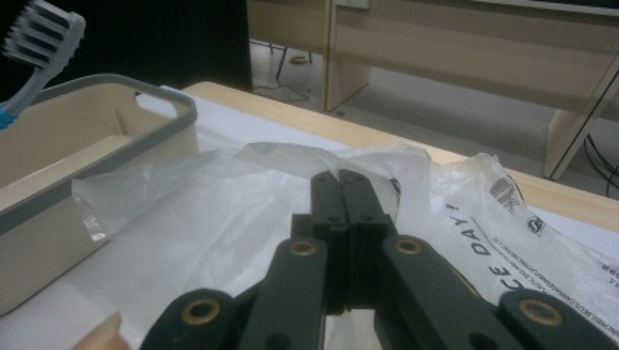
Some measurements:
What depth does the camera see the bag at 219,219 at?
0.322 m
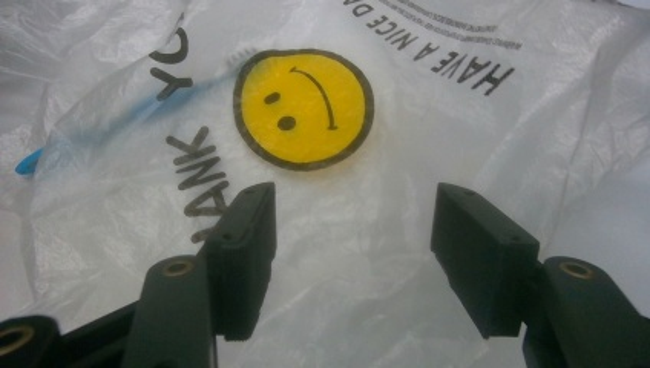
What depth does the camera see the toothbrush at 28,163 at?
0.227 m
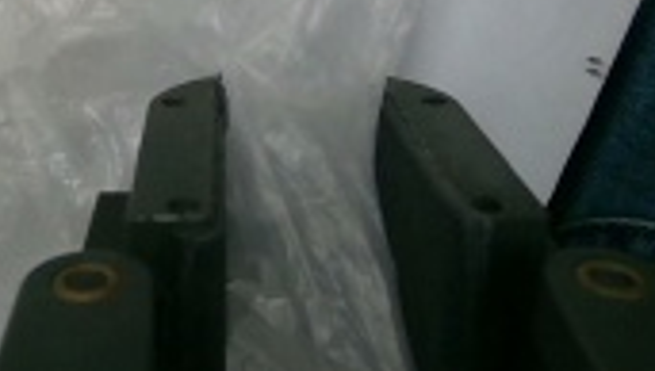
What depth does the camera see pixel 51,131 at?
0.094 m
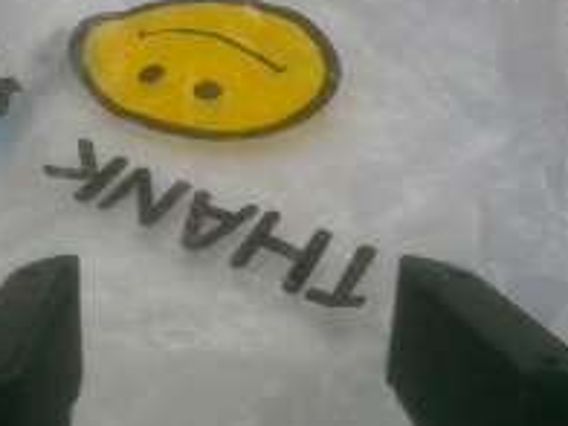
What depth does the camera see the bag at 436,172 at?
0.240 m
